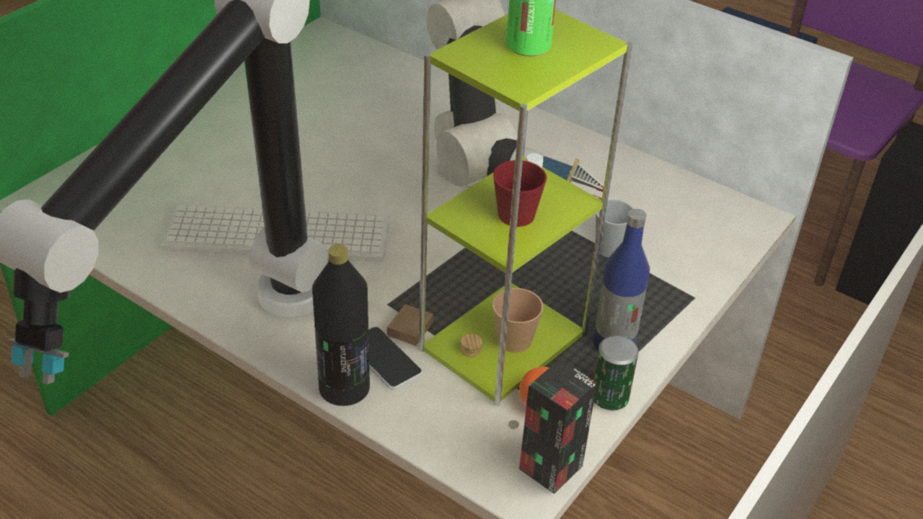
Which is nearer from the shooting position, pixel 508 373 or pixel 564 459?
pixel 564 459

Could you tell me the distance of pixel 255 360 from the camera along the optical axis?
6.455 ft

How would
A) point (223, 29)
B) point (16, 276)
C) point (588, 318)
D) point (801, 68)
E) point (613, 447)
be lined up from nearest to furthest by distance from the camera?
point (16, 276) < point (223, 29) < point (613, 447) < point (588, 318) < point (801, 68)

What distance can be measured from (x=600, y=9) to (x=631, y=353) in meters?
0.85

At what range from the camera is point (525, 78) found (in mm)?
1563

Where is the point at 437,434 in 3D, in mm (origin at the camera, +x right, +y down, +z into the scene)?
(-40, 291, 1856)

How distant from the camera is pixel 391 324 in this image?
2.02 meters

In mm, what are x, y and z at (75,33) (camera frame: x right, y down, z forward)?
(-780, -457, 2256)

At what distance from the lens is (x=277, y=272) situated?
2.00 meters

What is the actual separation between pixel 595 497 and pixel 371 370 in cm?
83.6

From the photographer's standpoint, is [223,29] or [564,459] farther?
[564,459]

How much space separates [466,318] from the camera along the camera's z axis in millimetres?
2047

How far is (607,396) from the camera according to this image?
1883 mm

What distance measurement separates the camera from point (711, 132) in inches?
92.58

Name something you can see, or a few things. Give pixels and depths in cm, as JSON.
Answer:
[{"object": "cup", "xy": [613, 225], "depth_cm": 214.5}]

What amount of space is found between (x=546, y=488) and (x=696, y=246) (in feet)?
2.28

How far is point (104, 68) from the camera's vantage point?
7.735 feet

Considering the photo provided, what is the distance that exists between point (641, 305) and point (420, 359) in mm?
400
